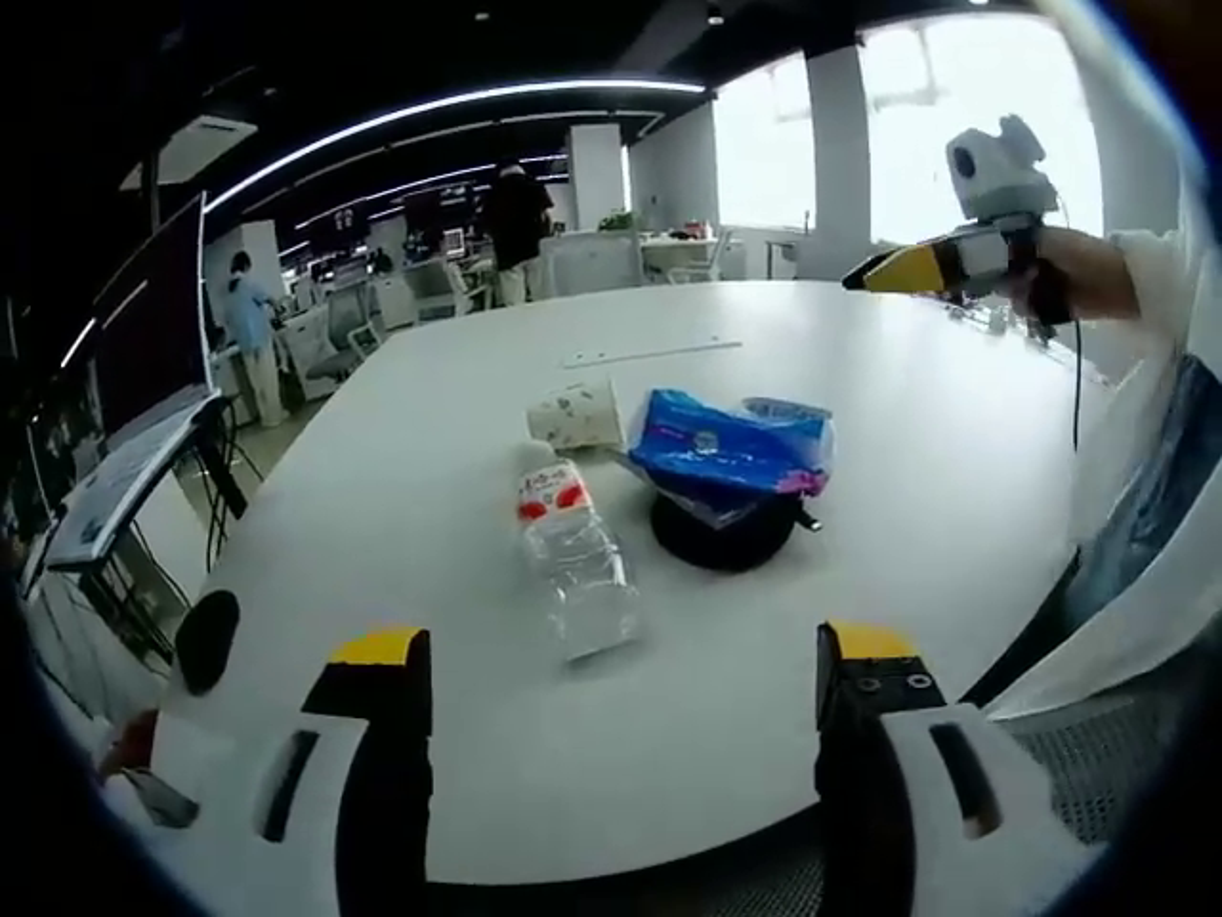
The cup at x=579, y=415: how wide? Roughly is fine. 6 centimeters
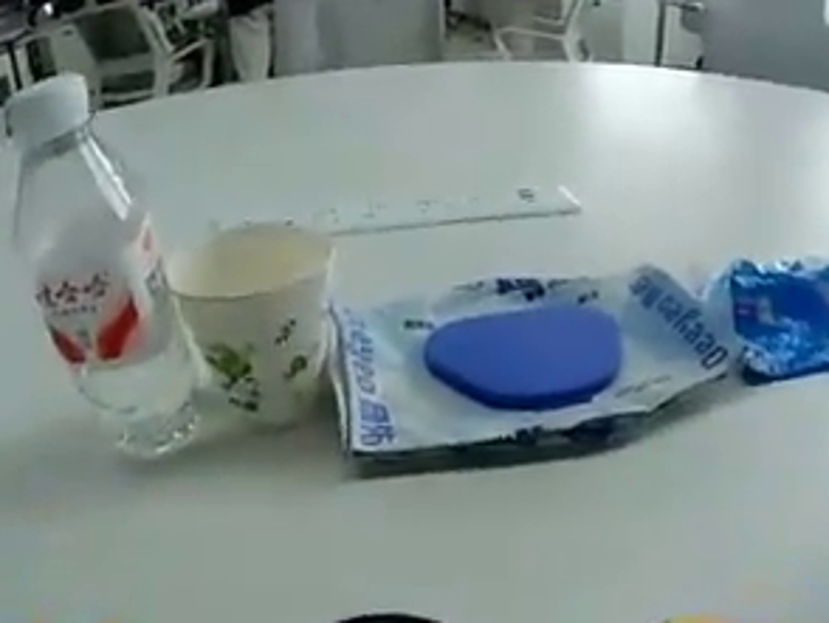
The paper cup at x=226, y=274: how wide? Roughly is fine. 6 centimeters
